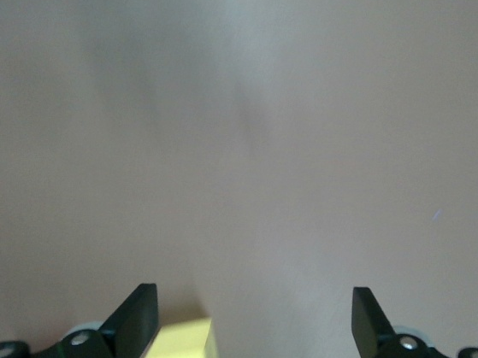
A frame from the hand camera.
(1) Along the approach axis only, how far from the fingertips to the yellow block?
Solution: 135 millimetres
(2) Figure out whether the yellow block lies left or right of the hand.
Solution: Left
